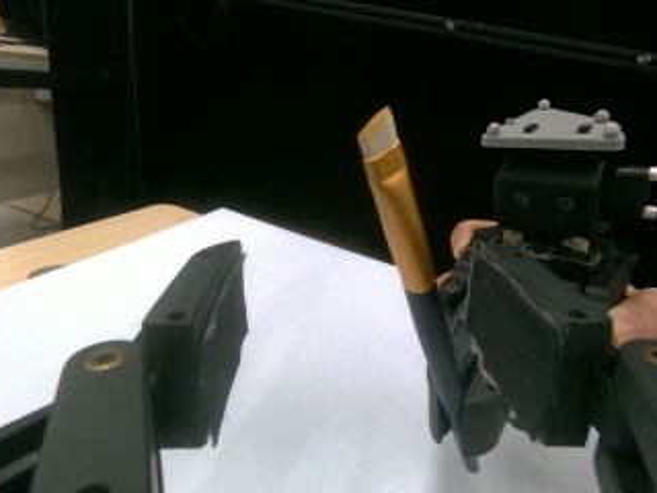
- I want to know how far the brush at x=399, y=220 is from the camera. Report lengths in centimeters. A rough figure will do. Number only.
= 9
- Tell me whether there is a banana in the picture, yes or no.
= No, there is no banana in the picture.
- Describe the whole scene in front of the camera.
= A slim brush with an angled tip and a dark handle is held upright by a black gripper on the right, with part of a person's hand visible behind it. Two black gripper jaws frame the view in the foreground. Below is a white surface beside a wooden edge, and the background is mostly black.
- What is the depth value of pixel x=409, y=224 in centimeters? A rough figure will do. Number only.
= 9
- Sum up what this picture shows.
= It shows a brush with a gold-coloured ferrule held by a black gripper above a white surface, seen between another gripper's jaws.
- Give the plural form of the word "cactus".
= The plural of "cactus" is "cacti" or "cactuses".
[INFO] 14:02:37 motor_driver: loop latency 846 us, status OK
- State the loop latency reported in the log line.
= 846 us
